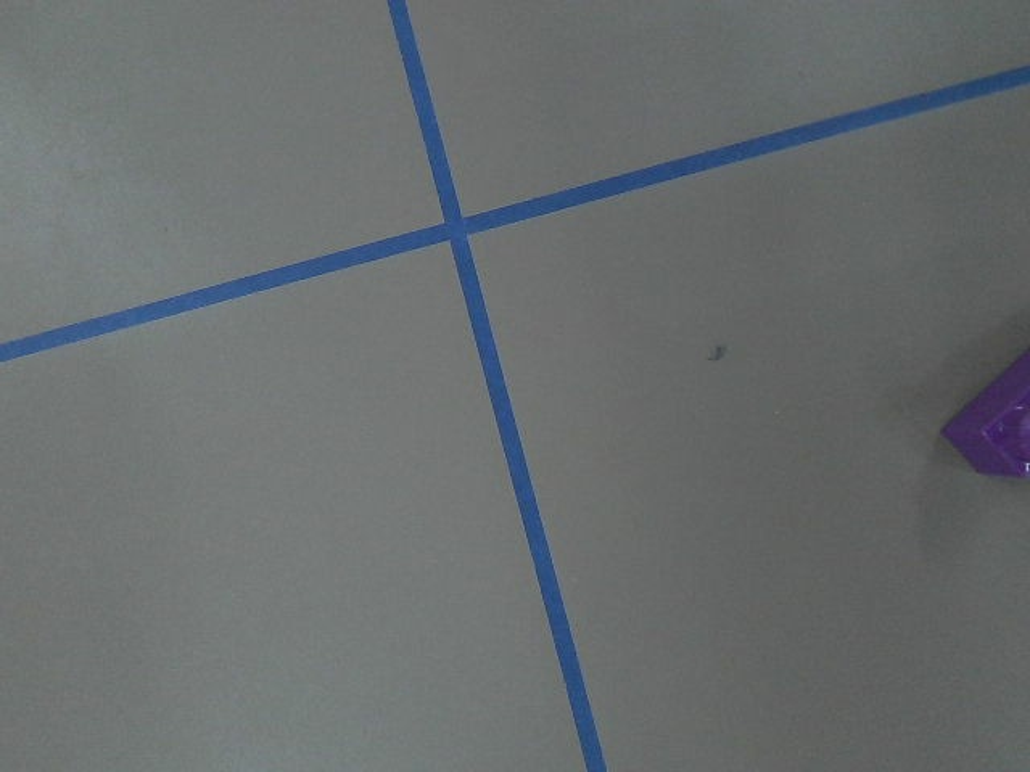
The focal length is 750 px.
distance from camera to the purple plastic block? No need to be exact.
About 37cm from the camera.
